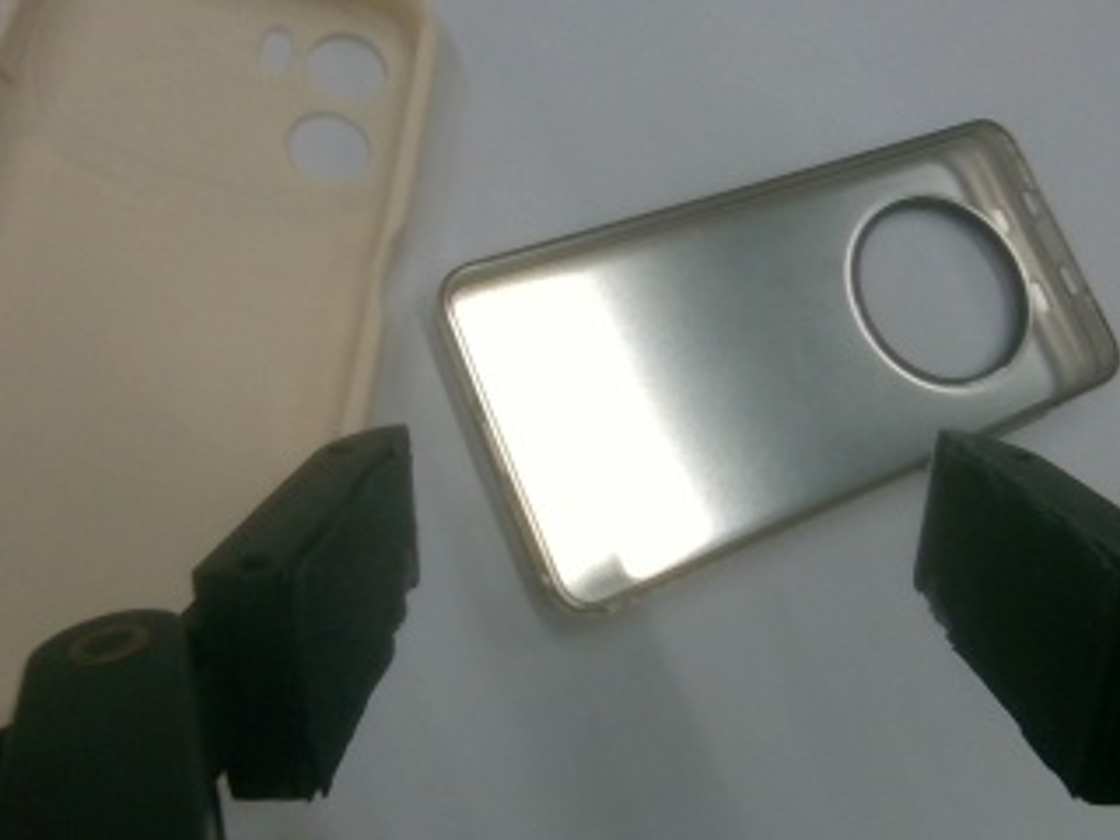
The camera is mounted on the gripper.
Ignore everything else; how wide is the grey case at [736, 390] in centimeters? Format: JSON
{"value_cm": 8.1}

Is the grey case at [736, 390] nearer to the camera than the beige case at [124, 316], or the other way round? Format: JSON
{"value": "beige case"}

